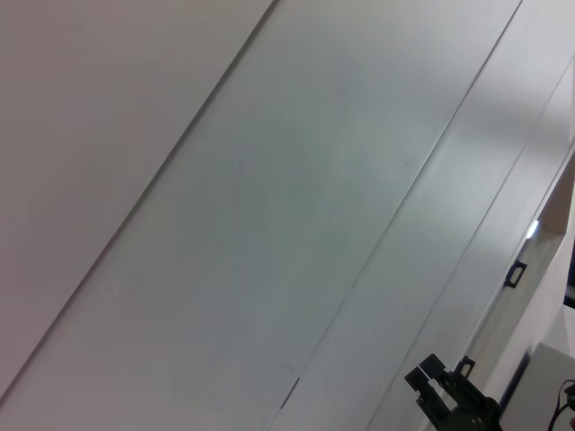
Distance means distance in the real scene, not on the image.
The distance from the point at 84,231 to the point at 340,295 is 356 millimeters.
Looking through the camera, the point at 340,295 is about 662 millimeters away.
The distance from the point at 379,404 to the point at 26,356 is 636 millimeters.
